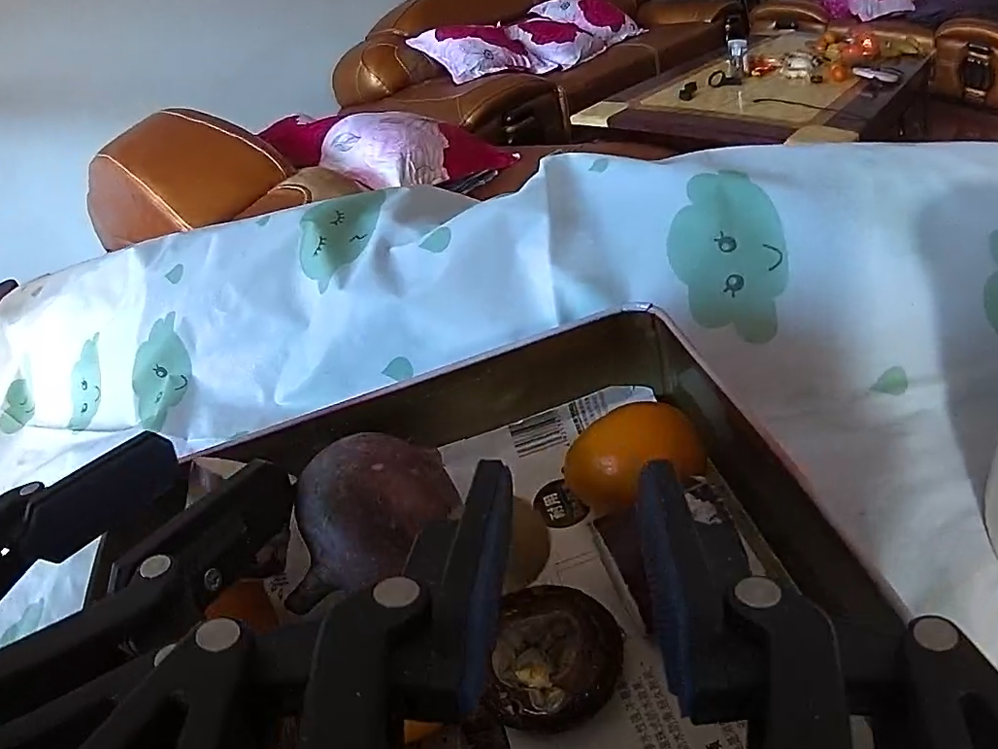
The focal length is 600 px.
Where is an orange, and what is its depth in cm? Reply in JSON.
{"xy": [602, 463], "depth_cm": 16.3}
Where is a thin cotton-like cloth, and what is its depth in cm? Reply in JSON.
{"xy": [855, 289], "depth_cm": 19.4}
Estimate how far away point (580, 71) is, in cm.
232.9
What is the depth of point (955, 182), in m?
0.195
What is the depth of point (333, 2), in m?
2.271
